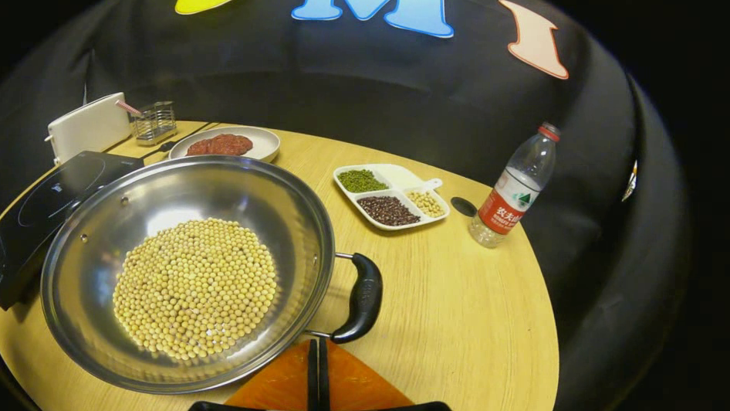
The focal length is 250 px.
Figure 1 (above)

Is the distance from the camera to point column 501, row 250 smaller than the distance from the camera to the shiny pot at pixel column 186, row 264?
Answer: no
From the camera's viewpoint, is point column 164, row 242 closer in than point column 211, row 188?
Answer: yes
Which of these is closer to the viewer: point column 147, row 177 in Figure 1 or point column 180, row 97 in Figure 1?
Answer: point column 147, row 177 in Figure 1
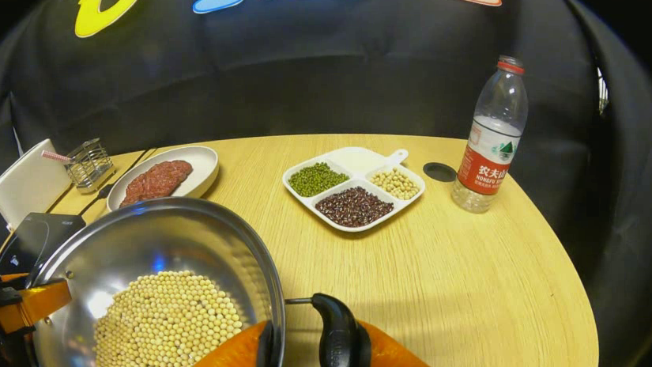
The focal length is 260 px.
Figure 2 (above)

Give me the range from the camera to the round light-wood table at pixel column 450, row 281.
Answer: 21.0 centimetres
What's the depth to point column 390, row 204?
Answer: 29.7 centimetres
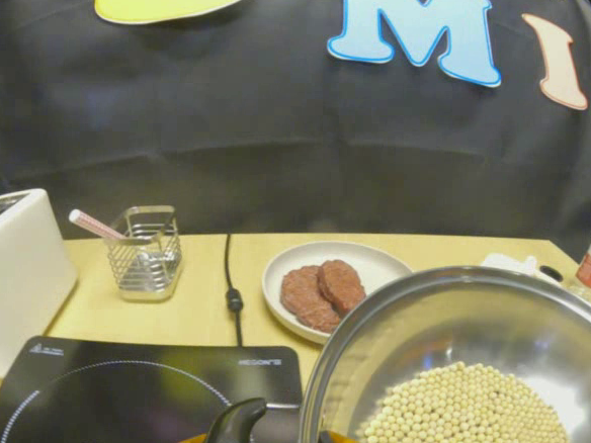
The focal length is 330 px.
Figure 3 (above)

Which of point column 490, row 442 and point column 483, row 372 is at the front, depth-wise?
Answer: point column 490, row 442
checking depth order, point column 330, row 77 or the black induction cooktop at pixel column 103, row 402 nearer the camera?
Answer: the black induction cooktop at pixel column 103, row 402
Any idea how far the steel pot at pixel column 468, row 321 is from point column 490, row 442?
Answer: 10.9 centimetres
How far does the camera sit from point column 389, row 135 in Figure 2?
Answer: 50.7 centimetres
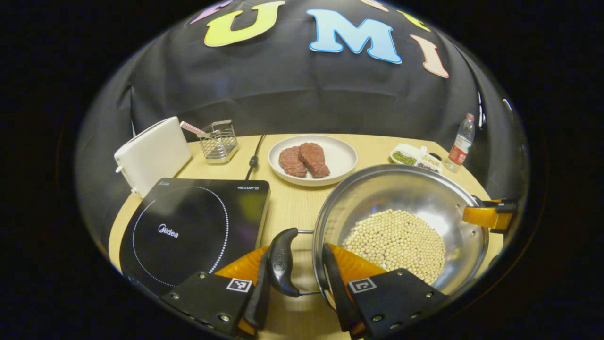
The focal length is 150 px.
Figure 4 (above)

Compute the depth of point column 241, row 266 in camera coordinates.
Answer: 8.8 centimetres
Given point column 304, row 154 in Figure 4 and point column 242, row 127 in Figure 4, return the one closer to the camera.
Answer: point column 304, row 154 in Figure 4
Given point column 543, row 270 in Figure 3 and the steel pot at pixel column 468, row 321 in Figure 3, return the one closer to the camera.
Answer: the steel pot at pixel column 468, row 321 in Figure 3
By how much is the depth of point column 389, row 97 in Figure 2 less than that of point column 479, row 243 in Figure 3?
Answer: 12.3 centimetres
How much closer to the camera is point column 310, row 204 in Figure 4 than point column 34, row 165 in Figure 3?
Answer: 20.5 centimetres
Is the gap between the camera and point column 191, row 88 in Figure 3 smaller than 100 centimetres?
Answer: yes
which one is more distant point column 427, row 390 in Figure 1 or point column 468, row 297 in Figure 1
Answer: point column 468, row 297 in Figure 1
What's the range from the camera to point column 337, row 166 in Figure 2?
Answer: 37.4 centimetres
